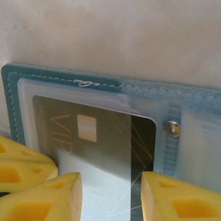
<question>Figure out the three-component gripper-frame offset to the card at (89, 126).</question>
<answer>0.010 meters to the left, 0.015 meters up, 0.017 meters forward</answer>
